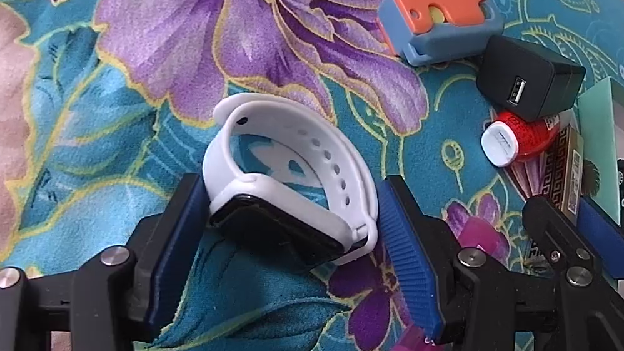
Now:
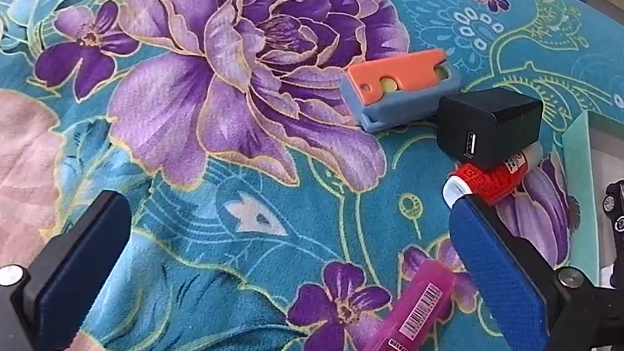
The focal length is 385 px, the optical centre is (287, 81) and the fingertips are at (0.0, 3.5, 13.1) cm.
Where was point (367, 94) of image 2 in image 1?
[416, 21]
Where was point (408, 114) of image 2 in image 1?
[455, 51]
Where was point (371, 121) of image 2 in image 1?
[417, 53]
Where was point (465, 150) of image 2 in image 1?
[509, 97]
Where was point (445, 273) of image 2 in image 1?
[490, 234]
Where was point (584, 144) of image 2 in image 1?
[606, 110]
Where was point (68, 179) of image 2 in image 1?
[42, 110]
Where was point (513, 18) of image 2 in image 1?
out of view
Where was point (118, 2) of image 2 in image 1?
out of view
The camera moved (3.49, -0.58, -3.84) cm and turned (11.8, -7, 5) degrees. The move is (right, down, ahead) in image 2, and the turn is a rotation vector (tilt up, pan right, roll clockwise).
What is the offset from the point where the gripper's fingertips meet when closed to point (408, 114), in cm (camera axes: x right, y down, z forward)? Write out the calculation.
In image 1: (455, 51)
Lens distortion: small
With the camera's turn undone = (455, 51) rotated by (-11.8, 7, -5) degrees = (515, 114)
Parallax in x = 515 - 408 = 107 px
Pixels from centre = 515 - 287 = 228 px
Depth = (focal length * move right - pixels from centre * move ahead) / parallax = (385 * 3.49 - 228 * (-3.84)) / 107 = (1343.65 - (-875.52)) / 107 = 2219.17 / 107 = 20.7 cm
Right of the camera ≈ 6.8 cm
Down from the camera ≈ 1.8 cm
Offset = (right, down, depth) - fingertips = (6.8, 1.8, 20.7) - (0.0, 3.5, 13.1) = (6.8, -1.7, 7.6) cm
Between the fingers? no
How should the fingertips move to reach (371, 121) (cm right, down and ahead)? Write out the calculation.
In image 1: (417, 53)
Lens distortion: small
With the camera's turn undone = (417, 53) rotated by (-11.8, 7, -5) degrees = (473, 119)
Parallax in x = 473 - 371 = 102 px
Pixels from centre = 473 - 287 = 186 px
Depth = (focal length * move right - pixels from centre * move ahead) / parallax = (385 * 3.49 - 186 * (-3.84)) / 102 = (1343.65 - (-714.24)) / 102 = 2057.89 / 102 = 20.2 cm
Right of the camera = (x - centre x) * depth / focal length = (371 - 287) * 20.2 / 385 = 4.4 cm
Down from the camera = (y - centre y) * depth / focal length = (121 - 81) * 20.2 / 385 = 2.1 cm
Offset = (right, down, depth) - fingertips = (4.4, 2.1, 20.2) - (0.0, 3.5, 13.1) = (4.4, -1.4, 7.1) cm
Between the fingers? no
